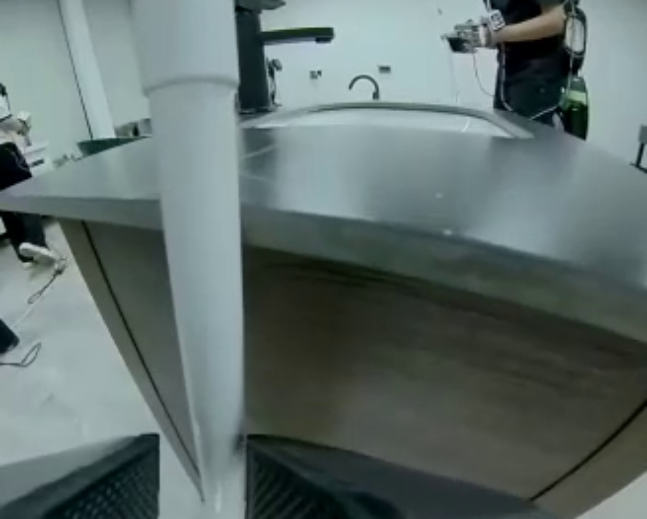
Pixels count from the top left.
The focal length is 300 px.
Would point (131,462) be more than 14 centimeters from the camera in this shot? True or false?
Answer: false
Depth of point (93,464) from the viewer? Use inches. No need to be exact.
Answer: I'd say 2 inches.
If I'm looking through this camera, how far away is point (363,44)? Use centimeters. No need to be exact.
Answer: It's roughly 403 centimeters from the lens.
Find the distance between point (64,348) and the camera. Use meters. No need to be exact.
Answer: Roughly 0.87 meters from the viewpoint.
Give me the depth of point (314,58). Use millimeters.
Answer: Close to 4332 millimeters.
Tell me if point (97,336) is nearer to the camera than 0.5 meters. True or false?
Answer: false
